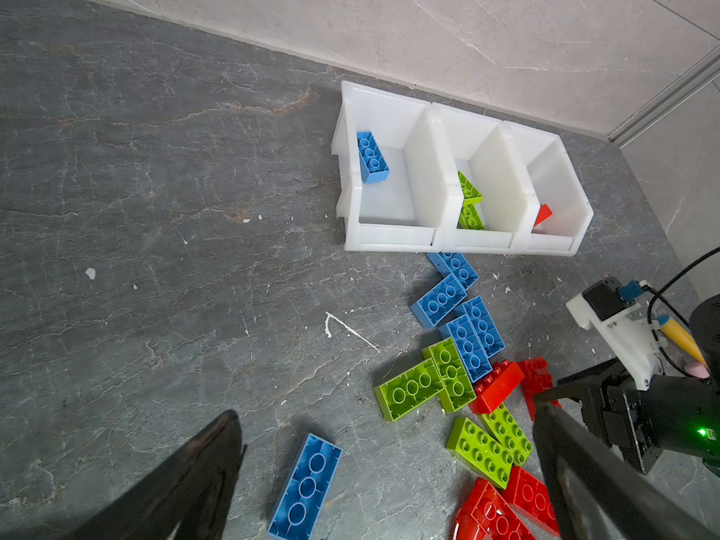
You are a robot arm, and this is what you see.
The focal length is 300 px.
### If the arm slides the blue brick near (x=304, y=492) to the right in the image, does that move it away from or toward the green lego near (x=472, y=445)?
toward

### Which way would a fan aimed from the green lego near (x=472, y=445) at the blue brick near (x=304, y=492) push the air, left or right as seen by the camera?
left

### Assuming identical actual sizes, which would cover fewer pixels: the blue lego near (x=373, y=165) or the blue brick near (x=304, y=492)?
the blue lego

